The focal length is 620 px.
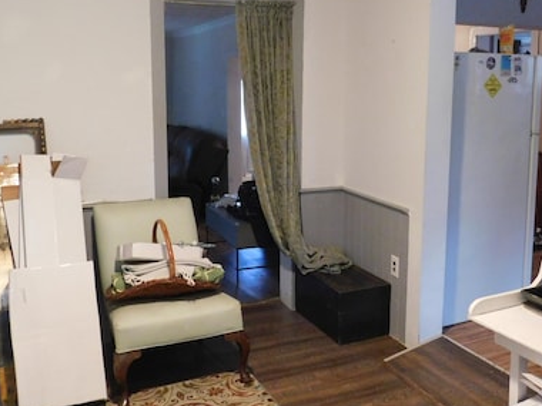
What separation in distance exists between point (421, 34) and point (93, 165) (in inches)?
76.2

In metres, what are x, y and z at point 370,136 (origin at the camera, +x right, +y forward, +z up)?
(0.61, 3.75, 0.41)

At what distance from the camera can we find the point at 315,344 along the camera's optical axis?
363cm

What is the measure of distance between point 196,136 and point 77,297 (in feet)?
13.0

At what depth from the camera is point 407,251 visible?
346 centimetres

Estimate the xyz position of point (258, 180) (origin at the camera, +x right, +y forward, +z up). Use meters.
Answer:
(-0.07, 3.84, 0.14)

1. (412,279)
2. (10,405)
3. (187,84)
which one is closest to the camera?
(10,405)

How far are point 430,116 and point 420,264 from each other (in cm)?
82

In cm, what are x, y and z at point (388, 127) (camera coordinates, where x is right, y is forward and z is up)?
(69, 355, 44)

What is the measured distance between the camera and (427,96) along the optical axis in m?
3.20

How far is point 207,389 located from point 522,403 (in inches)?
68.0

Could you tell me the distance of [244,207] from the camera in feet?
14.4

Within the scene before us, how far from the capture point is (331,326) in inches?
144

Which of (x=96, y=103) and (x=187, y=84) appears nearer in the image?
(x=96, y=103)

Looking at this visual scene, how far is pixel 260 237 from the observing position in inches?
171

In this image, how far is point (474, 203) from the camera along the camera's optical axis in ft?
11.9

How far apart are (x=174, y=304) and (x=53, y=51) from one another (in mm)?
1493

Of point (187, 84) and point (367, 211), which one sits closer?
point (367, 211)

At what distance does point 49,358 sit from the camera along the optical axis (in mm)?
2840

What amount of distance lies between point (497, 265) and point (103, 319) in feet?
7.84

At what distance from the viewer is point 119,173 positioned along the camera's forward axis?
3.57 metres

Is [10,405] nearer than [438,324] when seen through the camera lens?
Yes

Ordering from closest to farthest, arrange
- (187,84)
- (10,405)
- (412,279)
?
(10,405)
(412,279)
(187,84)
